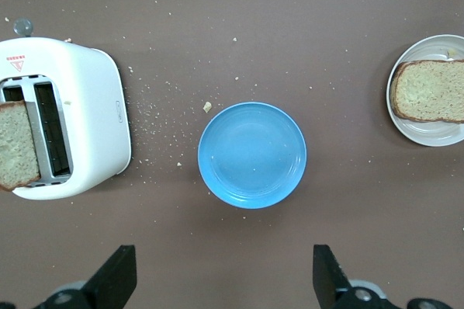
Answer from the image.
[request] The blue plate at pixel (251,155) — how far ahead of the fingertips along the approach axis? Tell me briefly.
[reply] Close to 40.1 centimeters.
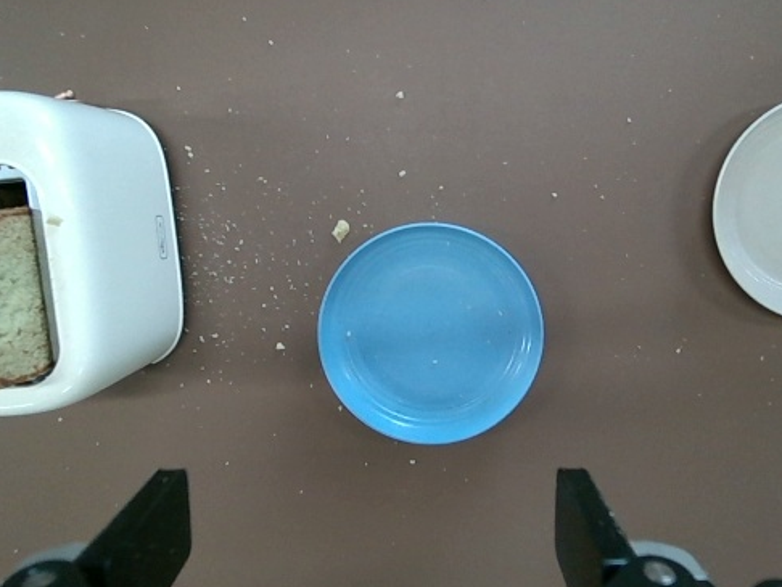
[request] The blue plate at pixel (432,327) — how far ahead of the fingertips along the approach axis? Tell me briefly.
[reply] Close to 39.7 centimeters.
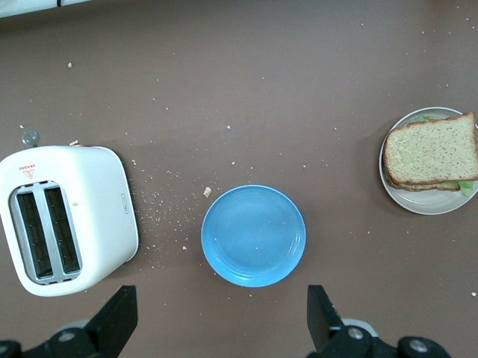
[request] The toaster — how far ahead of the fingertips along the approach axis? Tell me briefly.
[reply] Close to 24.4 centimeters.
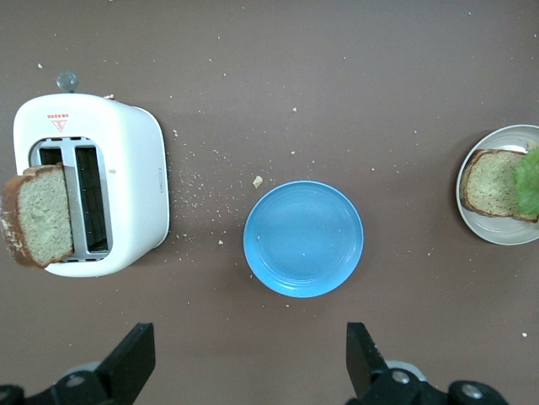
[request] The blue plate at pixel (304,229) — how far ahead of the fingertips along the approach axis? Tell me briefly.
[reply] Close to 38.8 centimeters.
